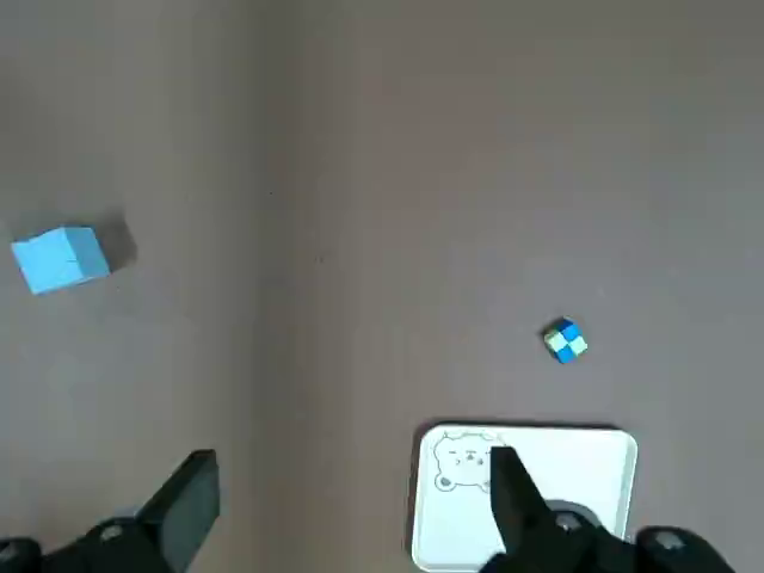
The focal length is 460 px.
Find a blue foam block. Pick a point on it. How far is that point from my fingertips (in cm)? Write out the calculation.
Where the fingertips would meet: at (358, 450), depth ≈ 15.6 cm
Blue foam block: at (61, 259), depth ≈ 51.0 cm
Forward = object depth - fingertip depth = 51.0 - 15.6 = 35.4 cm
Right of the fingertips ≈ -35.0 cm
Down from the fingertips ≈ -8.7 cm
Straight-line distance = √(forward² + right² + down²) = √(35.4² + (-35.0)² + (-8.7)²) = 50.5 cm
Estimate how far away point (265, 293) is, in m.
0.585
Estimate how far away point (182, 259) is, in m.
0.572
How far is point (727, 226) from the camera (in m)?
0.606
